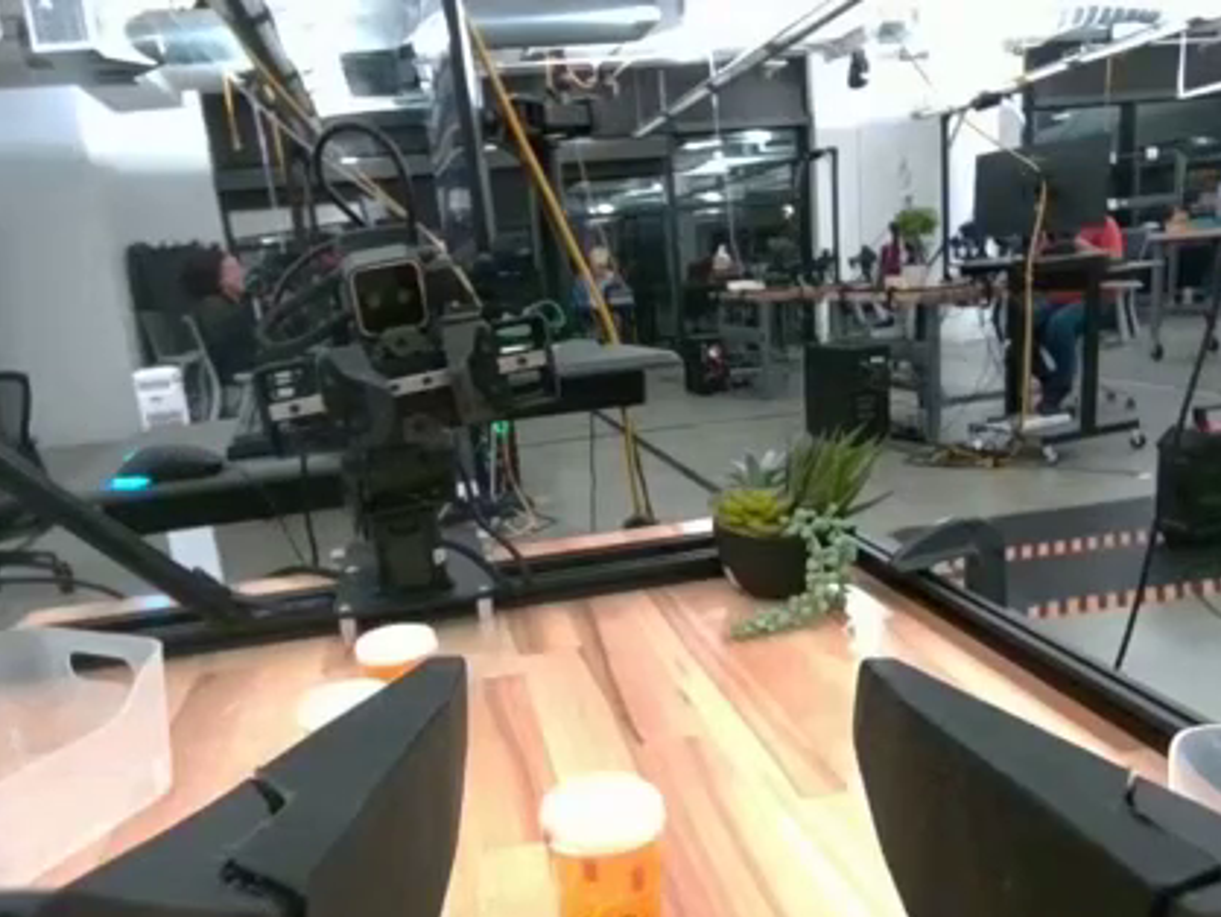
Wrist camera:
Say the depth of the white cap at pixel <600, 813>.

Maybe 35.1 centimetres.

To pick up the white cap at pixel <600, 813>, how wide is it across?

The white cap at pixel <600, 813>: about 4.6 centimetres.

